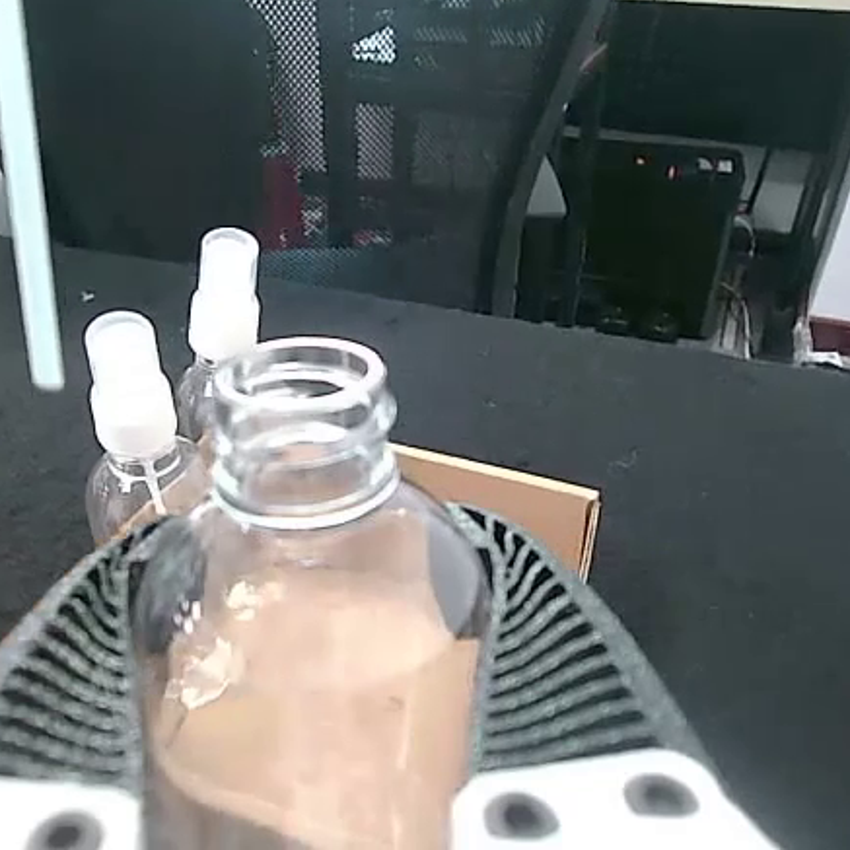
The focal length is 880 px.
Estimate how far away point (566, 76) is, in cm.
57.7
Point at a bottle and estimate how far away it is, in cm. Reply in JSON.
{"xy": [312, 607], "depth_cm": 10.3}
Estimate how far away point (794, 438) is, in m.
0.383
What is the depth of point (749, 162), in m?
1.789
